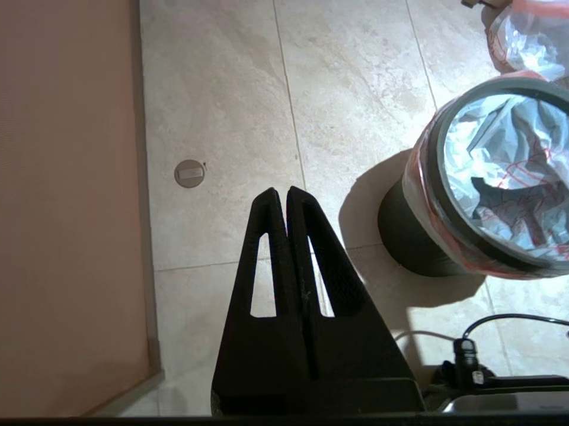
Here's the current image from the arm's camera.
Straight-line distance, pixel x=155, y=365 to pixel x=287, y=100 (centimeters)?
56.0 centimetres
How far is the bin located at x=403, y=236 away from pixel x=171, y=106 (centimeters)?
50.6 centimetres
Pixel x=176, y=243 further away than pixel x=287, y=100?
No
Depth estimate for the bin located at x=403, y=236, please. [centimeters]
65.4 centimetres
